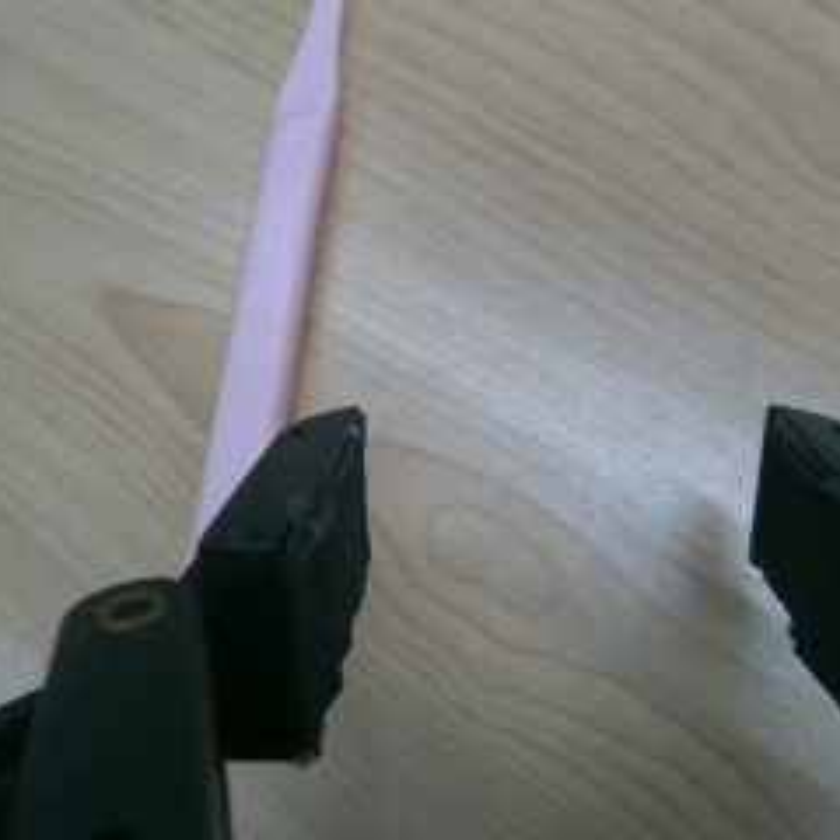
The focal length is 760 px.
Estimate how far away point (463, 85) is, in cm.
15.7
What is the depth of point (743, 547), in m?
0.124
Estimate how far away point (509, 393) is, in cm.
13.6
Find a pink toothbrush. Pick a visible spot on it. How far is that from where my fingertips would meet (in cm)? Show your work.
Where the fingertips would meet: at (556, 463), depth ≈ 11.2 cm
Pink toothbrush: at (271, 299), depth ≈ 13.9 cm
Ahead = object depth - fingertip depth = 13.9 - 11.2 = 2.7 cm
Right of the fingertips ≈ -5.0 cm
Down from the fingertips ≈ -2.8 cm
Total distance = sqrt(ahead^2 + right^2 + down^2) = sqrt(2.7^2 + (-5.0)^2 + (-2.8)^2) = 6.3 cm
